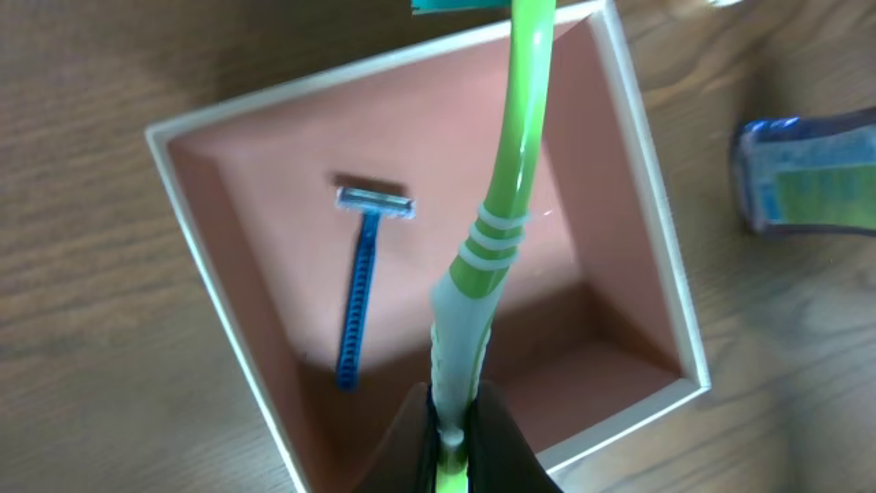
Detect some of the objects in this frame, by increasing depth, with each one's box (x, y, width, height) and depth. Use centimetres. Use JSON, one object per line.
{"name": "blue razor", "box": [335, 186, 81, 206], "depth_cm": 25.6}
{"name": "white box", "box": [146, 1, 563, 491], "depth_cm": 29.8}

